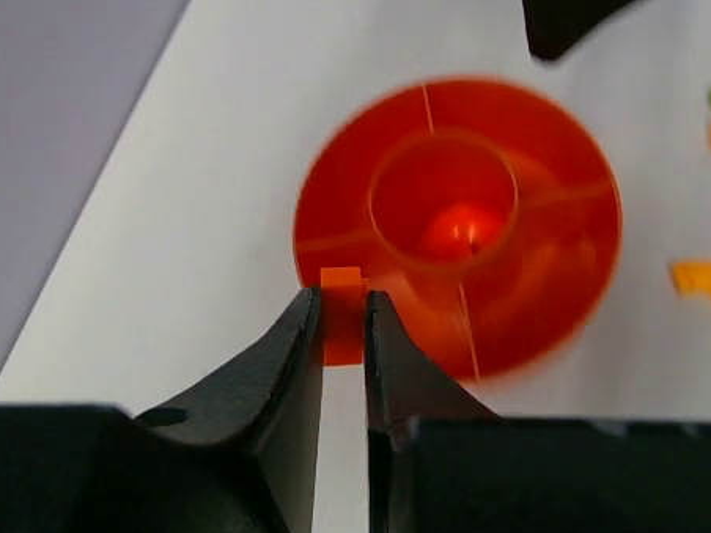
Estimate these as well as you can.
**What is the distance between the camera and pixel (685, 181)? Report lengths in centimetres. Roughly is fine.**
About 35 cm from the camera.

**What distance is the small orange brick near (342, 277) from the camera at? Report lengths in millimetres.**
Somewhere near 154 mm.

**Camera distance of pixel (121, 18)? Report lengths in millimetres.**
Depth: 428 mm.

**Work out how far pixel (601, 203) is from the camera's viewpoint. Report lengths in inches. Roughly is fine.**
11 in.

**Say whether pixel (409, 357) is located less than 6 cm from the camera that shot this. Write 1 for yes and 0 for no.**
0

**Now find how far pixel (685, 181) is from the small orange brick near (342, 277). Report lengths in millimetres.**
Roughly 282 mm in a straight line.

